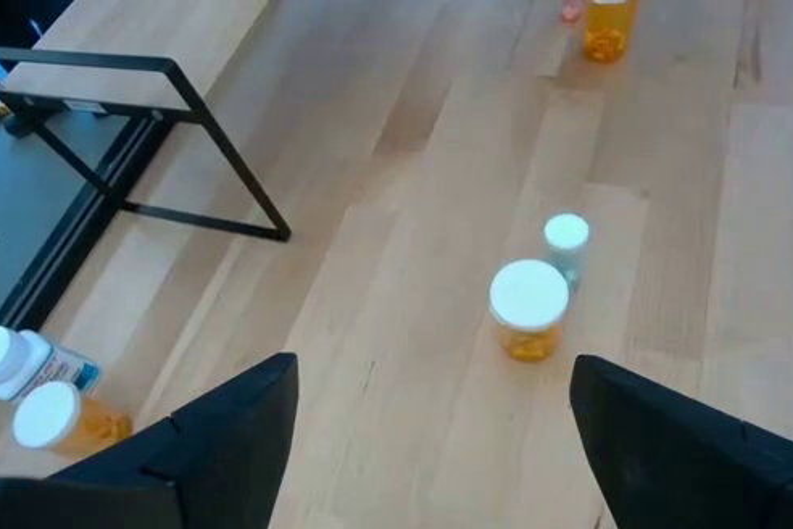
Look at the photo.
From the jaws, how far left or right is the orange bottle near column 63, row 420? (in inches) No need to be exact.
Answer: 9 left
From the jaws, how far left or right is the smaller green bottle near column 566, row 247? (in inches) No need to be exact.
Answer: 4 right
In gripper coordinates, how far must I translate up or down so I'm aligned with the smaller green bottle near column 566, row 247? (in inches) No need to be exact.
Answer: 1 down
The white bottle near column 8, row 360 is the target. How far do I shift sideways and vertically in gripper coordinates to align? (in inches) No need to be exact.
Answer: 11 left, 4 down
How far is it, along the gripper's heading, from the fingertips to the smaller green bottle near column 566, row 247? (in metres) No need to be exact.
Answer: 0.22
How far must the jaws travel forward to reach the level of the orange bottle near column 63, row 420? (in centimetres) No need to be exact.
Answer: 20
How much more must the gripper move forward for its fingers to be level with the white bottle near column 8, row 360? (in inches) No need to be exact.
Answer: 9
